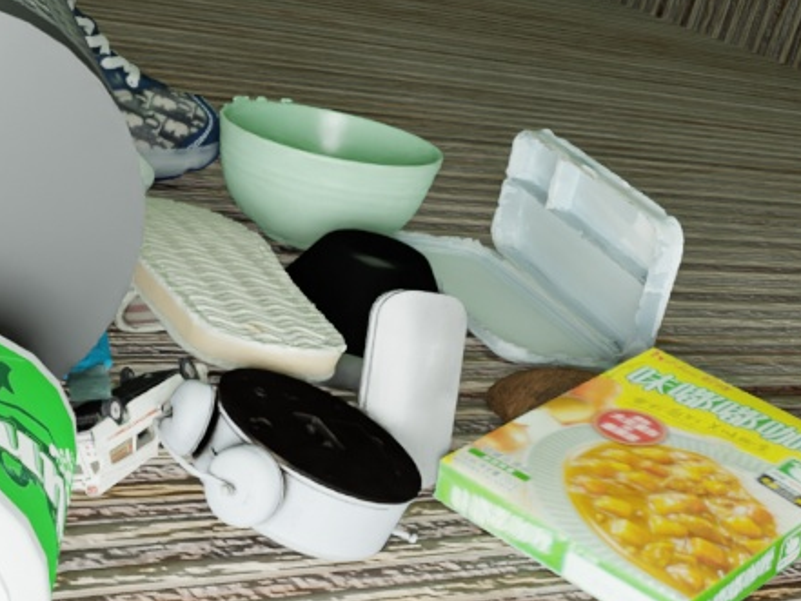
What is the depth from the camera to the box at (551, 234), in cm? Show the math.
Edge pixels: (506, 169), (654, 345)
Actual size parallel to the image plane ≈ 14.6 cm
Size in the image = √((654 − 506)² + (345 − 169)²) = 230 px
Focal length ≈ 1670 px
Distance from the camera = focal length × actual size / size in the image = 1670 × 14.6 / 230 = 106.0 cm
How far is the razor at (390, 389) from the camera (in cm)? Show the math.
Edge pixels: (448, 295), (422, 487)
Actual size parallel to the image plane ≈ 9.4 cm
Size in the image = √((448 − 422)² + (487 − 295)²) = 194 px
Distance from the camera = focal length × actual size / size in the image = 1670 × 9.4 / 194 = 80.9 cm
